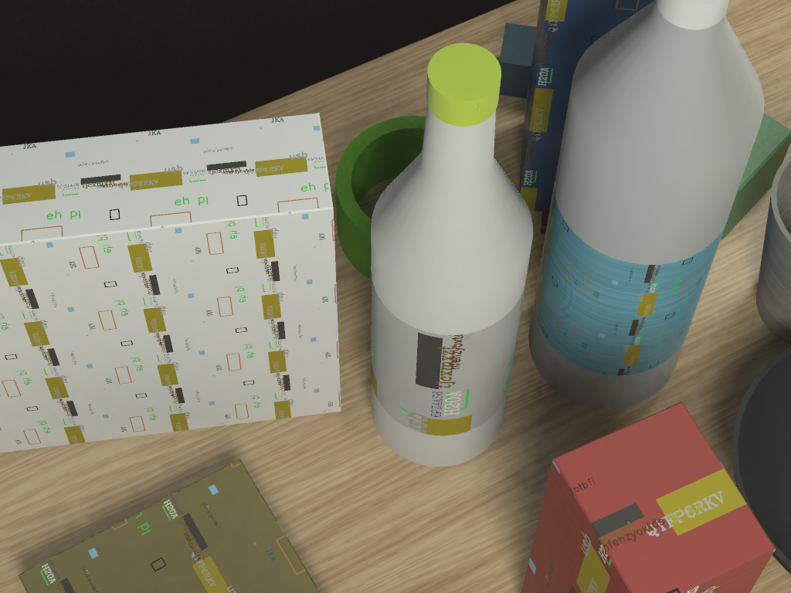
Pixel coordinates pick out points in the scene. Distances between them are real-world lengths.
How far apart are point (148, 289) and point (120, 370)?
0.080 metres

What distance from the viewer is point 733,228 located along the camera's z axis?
961 mm

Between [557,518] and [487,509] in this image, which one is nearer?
[557,518]

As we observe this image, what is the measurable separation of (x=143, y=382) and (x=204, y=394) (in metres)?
0.037

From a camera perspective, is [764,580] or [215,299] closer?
[215,299]

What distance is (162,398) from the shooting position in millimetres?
851

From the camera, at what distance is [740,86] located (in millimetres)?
693

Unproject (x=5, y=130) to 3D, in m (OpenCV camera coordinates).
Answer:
(-0.338, -0.144, 1.367)

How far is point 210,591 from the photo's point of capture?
2.656ft

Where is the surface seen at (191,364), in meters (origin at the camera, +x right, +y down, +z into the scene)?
(-0.107, 0.035, 0.824)

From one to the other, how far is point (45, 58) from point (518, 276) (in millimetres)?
707

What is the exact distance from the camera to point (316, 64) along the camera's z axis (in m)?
1.513

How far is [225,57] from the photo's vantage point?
4.714 ft

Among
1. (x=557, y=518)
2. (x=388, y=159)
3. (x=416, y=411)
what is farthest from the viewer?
(x=388, y=159)

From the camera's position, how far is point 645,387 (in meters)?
0.887

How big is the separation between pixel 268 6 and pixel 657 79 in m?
0.783

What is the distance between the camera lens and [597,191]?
734 mm

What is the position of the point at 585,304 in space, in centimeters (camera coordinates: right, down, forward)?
(9.8, 0.4, 81.4)

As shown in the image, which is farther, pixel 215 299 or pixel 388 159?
pixel 388 159

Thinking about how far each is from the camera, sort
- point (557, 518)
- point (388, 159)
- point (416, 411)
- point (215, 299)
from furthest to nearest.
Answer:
1. point (388, 159)
2. point (416, 411)
3. point (215, 299)
4. point (557, 518)

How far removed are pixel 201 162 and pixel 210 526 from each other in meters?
0.208

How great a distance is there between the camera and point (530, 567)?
78.8 centimetres

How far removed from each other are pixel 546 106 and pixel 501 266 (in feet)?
0.613
